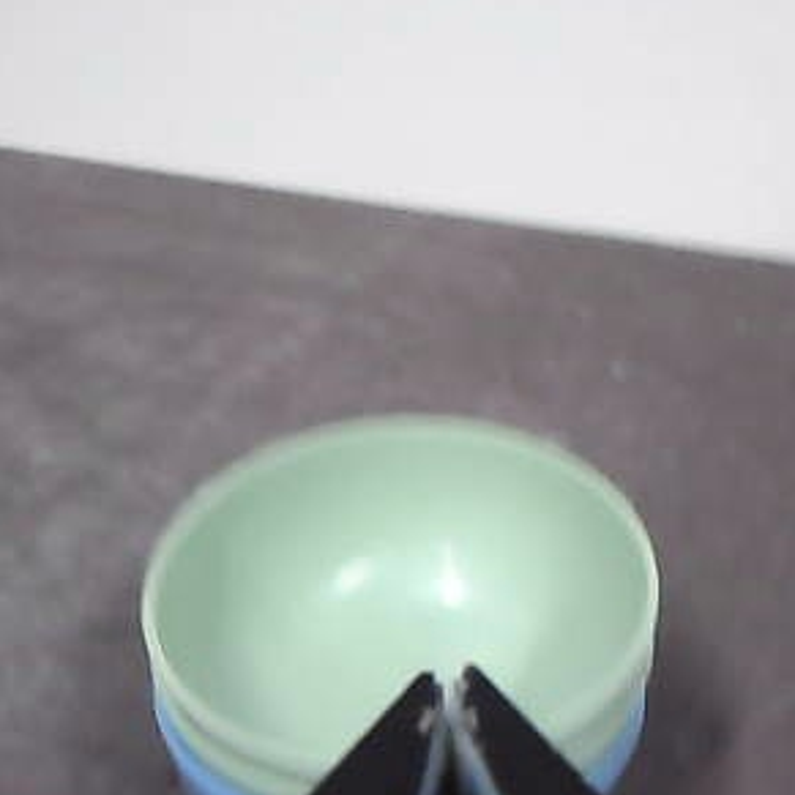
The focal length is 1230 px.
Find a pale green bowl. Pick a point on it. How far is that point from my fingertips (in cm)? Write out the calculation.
Where the fingertips would meet: at (449, 703), depth ≈ 13.4 cm
Pale green bowl: at (364, 553), depth ≈ 38.9 cm
Forward = object depth - fingertip depth = 38.9 - 13.4 = 25.5 cm
Right of the fingertips ≈ -2.7 cm
Down from the fingertips ≈ 0.2 cm
Distance = √(forward² + right² + down²) = √(25.5² + (-2.7)² + 0.2²) = 25.6 cm
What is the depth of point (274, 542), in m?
0.37
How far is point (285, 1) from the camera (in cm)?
75.8
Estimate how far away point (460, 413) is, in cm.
57.5
